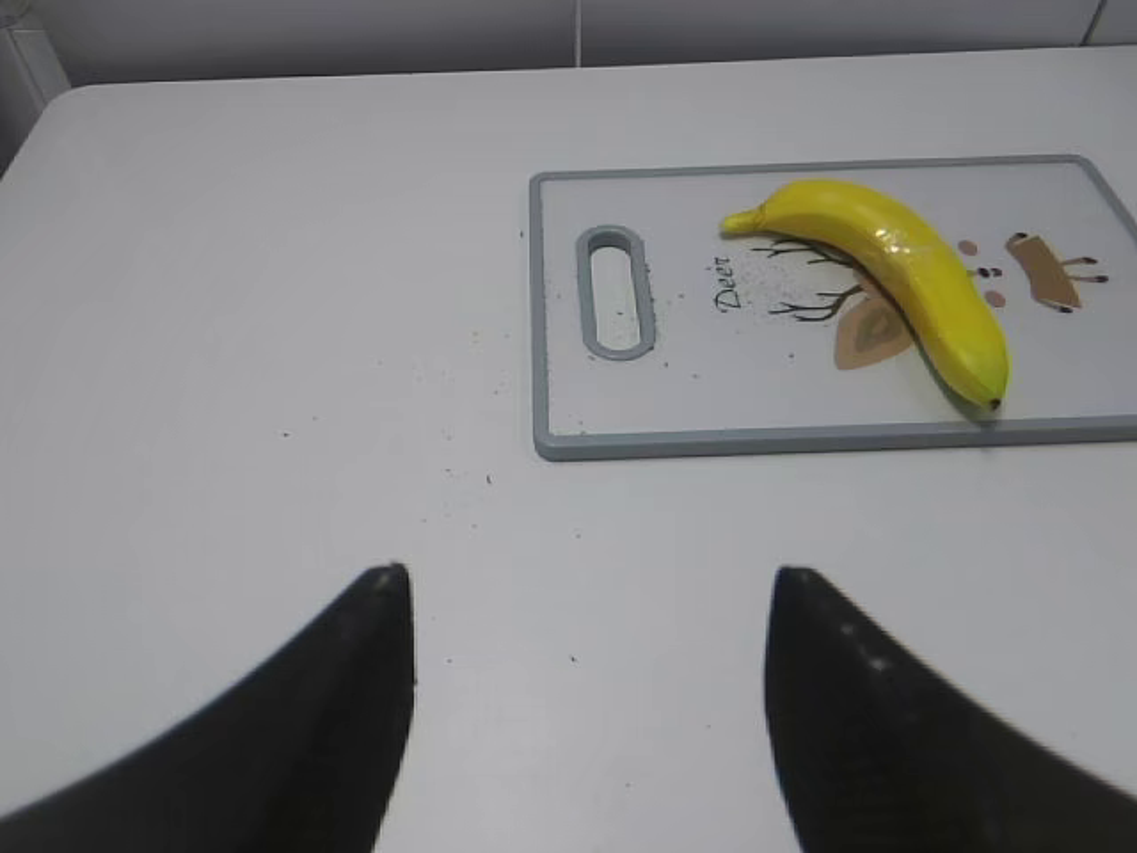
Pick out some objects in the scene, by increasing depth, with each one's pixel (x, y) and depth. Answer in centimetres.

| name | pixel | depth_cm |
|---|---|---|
| yellow banana | [930, 283] | 45.1 |
| gray cutting board | [656, 334] | 47.2 |

